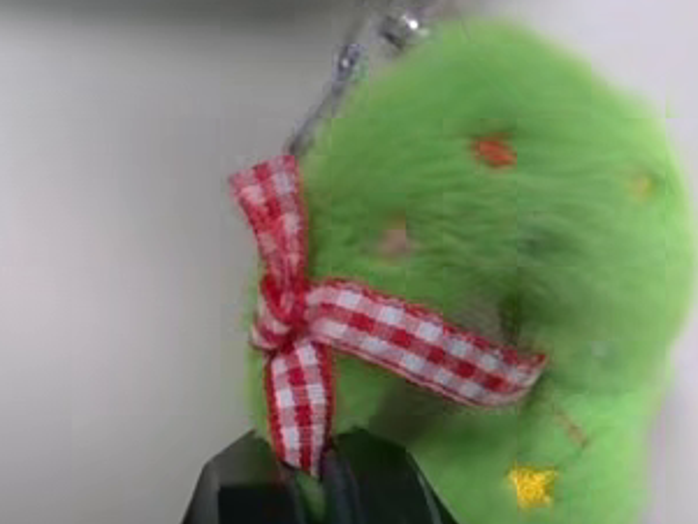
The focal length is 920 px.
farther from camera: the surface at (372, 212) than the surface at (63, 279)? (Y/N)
N.
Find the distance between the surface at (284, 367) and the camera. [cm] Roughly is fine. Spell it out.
Nine centimetres.
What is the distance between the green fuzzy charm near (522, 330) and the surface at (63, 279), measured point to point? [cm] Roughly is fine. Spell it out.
Six centimetres.
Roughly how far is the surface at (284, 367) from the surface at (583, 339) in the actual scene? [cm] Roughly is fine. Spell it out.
Three centimetres.
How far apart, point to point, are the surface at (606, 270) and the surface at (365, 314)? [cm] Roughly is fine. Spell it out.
Three centimetres.
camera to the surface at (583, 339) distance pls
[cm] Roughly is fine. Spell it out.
Ten centimetres.
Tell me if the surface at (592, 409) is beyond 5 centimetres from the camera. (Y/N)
Y.
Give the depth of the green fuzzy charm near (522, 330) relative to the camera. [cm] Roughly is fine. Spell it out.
Ten centimetres.
